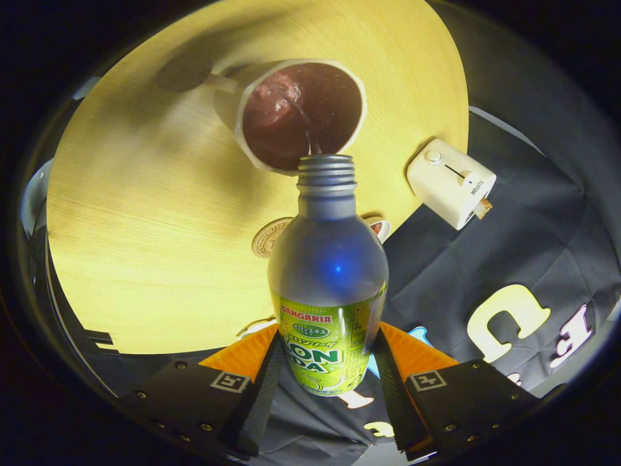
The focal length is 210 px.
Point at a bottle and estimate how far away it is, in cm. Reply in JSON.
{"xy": [328, 259], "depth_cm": 8.5}
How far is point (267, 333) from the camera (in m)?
0.123
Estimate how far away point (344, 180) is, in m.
0.086
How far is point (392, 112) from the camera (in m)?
0.283
